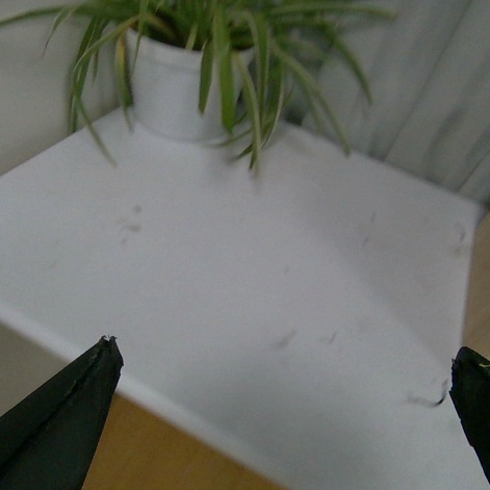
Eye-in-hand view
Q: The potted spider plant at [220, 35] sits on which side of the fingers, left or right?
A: left
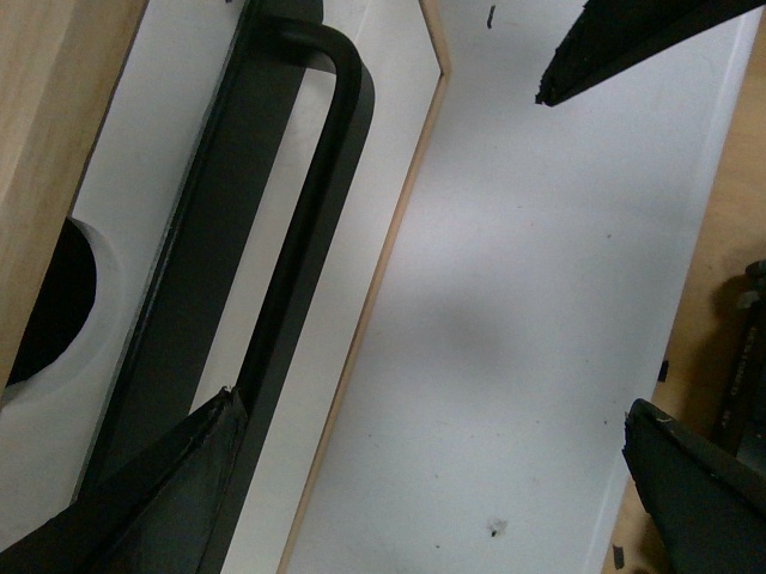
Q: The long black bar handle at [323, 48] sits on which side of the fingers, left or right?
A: left
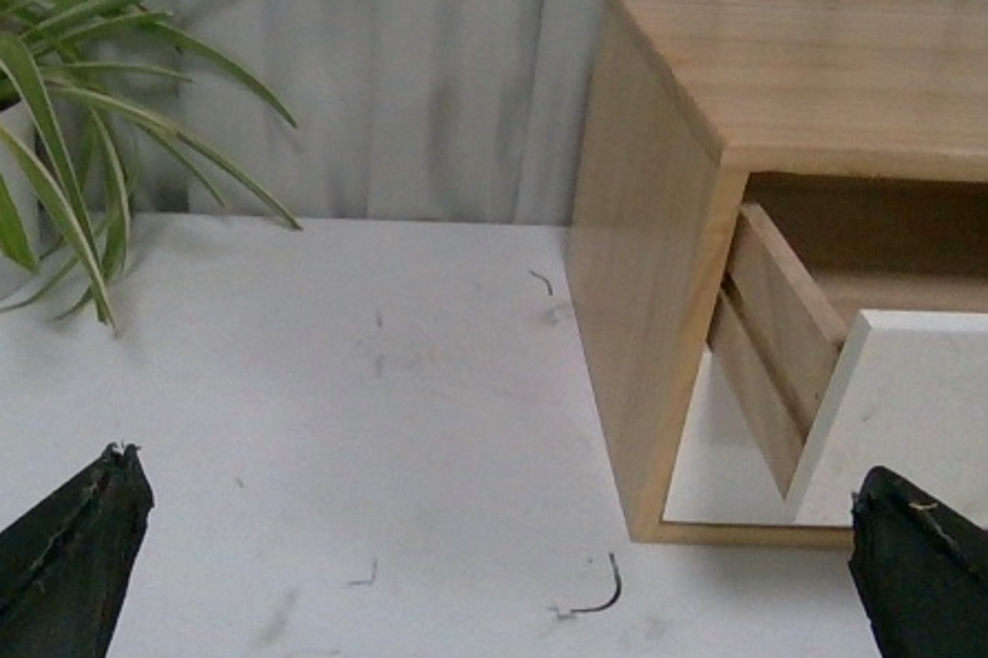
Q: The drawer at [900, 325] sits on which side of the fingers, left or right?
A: right
